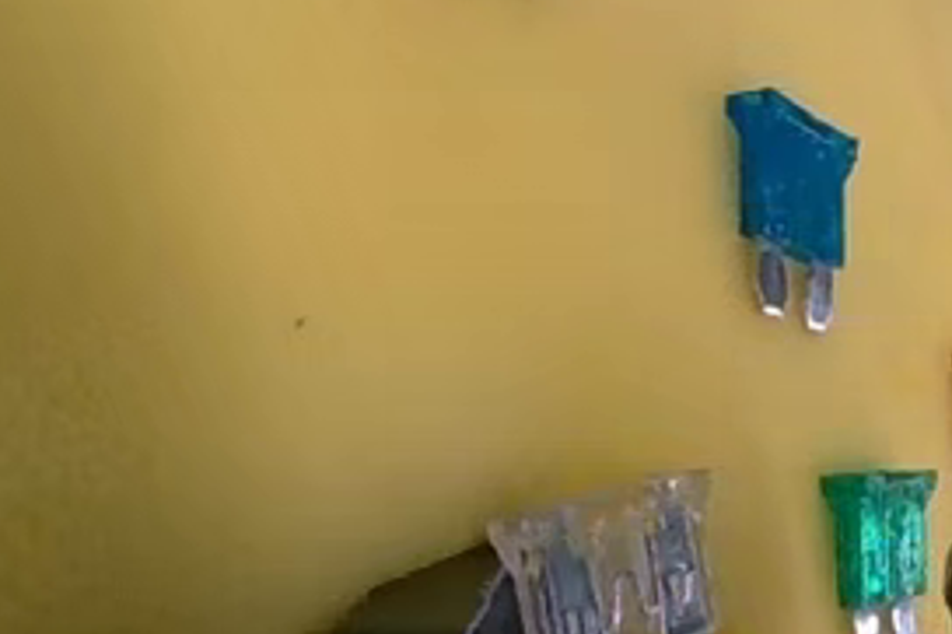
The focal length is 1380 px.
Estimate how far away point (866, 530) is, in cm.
13.4
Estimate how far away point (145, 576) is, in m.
0.07
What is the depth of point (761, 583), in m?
0.12
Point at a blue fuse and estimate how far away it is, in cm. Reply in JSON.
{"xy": [799, 159], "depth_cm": 13.4}
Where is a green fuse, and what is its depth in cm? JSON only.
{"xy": [876, 509], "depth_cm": 13.6}
